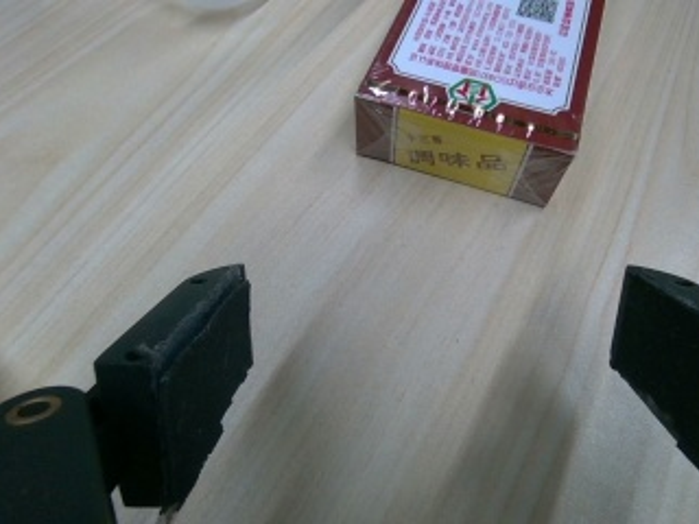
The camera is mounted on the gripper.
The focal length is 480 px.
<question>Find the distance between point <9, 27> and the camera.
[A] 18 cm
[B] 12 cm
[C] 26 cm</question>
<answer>[A] 18 cm</answer>
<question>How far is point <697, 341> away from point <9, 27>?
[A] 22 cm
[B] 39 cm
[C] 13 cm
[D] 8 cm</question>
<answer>[A] 22 cm</answer>
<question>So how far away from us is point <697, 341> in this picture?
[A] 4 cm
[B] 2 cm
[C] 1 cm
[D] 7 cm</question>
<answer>[D] 7 cm</answer>
